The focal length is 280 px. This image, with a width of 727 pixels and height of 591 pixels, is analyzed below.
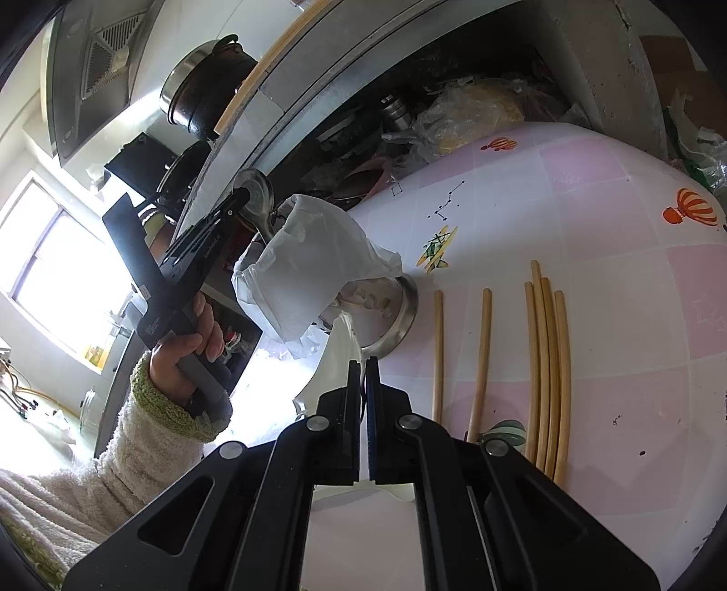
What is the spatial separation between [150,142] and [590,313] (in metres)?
1.699

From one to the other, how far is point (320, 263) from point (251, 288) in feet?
0.206

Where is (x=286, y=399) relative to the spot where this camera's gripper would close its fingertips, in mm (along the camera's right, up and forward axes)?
(-109, -106, 247)

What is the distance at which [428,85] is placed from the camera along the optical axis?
0.571 metres

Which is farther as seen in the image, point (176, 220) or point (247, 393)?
point (176, 220)

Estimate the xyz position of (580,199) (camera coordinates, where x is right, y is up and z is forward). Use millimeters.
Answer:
(220, 100, 201)

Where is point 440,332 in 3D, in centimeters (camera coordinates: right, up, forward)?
(7.6, -3.0, 25.5)

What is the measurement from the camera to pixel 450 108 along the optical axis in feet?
1.223

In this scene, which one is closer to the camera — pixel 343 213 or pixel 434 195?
pixel 343 213

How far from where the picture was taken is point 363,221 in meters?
0.486

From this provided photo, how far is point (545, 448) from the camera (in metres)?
0.135

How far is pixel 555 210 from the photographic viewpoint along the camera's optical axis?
0.724 ft

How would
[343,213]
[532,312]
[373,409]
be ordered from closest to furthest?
[373,409] < [532,312] < [343,213]

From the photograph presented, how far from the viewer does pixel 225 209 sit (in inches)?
9.44

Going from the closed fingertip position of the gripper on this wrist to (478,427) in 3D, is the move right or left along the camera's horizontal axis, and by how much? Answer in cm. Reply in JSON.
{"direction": "right", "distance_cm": 8.8}

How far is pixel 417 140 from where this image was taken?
53.3cm

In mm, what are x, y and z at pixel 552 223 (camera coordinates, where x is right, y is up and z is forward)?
(187, 74, 218)

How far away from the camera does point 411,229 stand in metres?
0.380

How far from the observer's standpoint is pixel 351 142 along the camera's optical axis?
0.763 meters

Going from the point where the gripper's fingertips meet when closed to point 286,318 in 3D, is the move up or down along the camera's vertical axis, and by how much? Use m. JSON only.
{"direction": "up", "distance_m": 0.022}

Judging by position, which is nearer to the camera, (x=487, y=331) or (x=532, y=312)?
(x=532, y=312)

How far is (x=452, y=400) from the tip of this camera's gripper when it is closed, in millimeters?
120

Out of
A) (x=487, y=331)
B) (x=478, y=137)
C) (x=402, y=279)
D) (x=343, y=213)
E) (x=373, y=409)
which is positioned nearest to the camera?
(x=373, y=409)

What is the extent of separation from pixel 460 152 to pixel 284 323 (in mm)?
376

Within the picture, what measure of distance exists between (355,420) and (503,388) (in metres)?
0.150

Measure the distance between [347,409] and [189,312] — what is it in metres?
0.183

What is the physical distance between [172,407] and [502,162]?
0.479 meters
